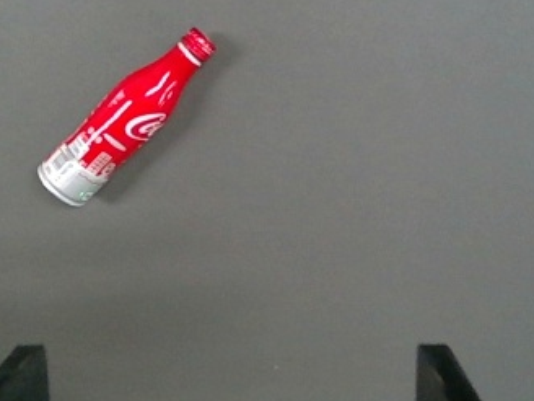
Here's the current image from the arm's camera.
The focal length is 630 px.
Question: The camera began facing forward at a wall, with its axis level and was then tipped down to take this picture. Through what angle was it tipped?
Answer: 77°.

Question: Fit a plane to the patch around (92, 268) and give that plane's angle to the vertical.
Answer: 90°.

